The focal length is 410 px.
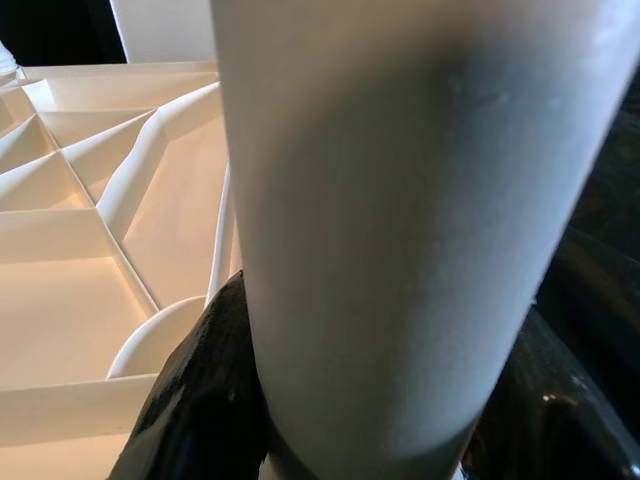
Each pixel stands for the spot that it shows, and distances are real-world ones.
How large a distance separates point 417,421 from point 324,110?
0.04 m

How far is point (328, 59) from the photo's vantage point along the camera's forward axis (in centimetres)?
4.3

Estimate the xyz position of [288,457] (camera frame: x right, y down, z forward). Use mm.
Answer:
(-5, 35, 63)

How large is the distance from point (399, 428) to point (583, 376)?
2.8 centimetres

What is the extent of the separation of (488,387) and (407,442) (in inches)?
0.55

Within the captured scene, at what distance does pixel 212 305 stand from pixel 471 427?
0.152ft

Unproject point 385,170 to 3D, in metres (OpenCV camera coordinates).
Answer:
(0.008, -0.008, 0.047)

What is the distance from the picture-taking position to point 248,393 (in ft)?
0.20

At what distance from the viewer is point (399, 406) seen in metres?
0.05

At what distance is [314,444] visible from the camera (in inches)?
2.31

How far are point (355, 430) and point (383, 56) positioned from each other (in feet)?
0.16

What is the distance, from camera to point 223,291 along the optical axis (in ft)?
0.24

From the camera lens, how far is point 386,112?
0.04m

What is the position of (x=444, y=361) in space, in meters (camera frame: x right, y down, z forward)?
(0.016, 0.016, 0.052)

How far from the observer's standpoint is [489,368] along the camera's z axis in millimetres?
55

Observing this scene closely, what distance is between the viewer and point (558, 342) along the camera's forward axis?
0.06 meters

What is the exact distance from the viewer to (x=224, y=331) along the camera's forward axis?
0.07 meters
